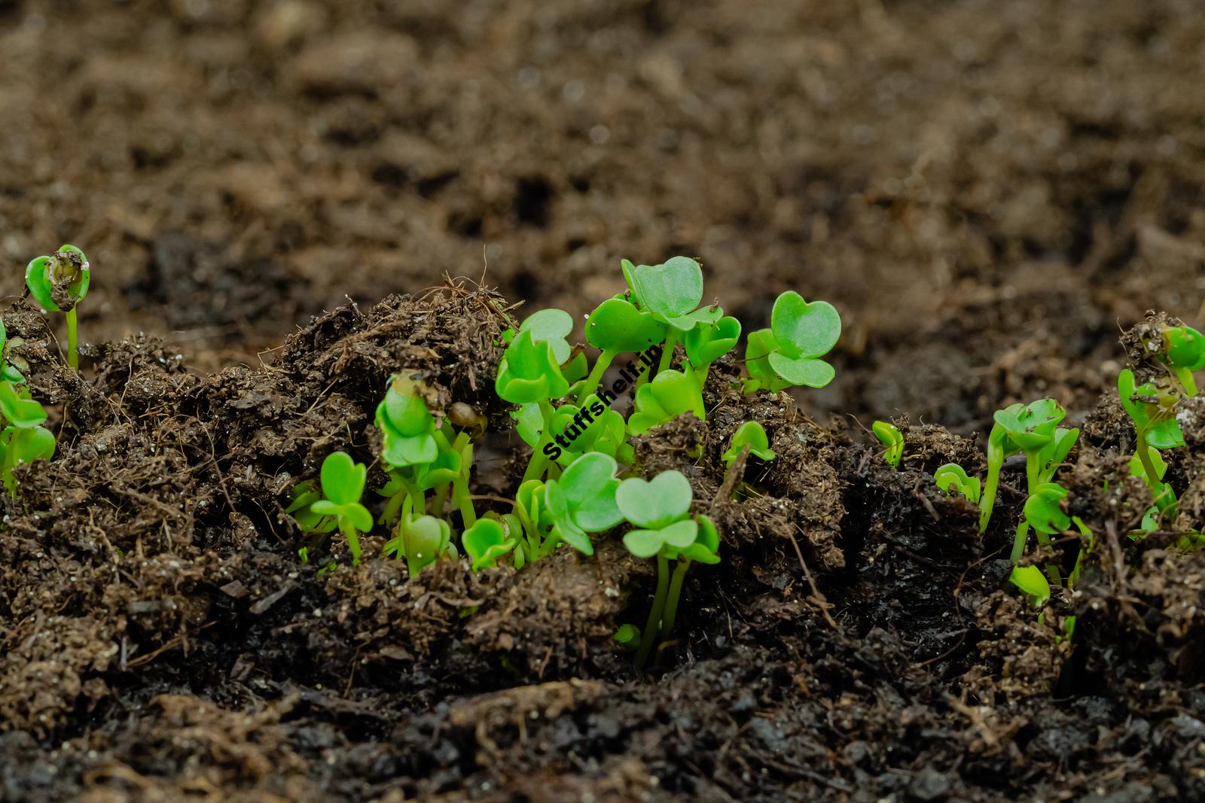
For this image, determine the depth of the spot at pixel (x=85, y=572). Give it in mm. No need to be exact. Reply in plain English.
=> 258 mm.
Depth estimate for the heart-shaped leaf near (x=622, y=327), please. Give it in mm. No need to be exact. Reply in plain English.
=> That's 269 mm.
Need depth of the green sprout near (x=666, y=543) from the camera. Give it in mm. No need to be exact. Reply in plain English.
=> The depth is 246 mm.
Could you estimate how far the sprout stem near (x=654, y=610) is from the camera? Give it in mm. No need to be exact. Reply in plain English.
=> I'd estimate 264 mm.
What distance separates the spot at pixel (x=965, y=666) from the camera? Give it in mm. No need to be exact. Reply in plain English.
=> Roughly 266 mm.
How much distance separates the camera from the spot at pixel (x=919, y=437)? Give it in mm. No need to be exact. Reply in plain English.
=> It's about 285 mm away.
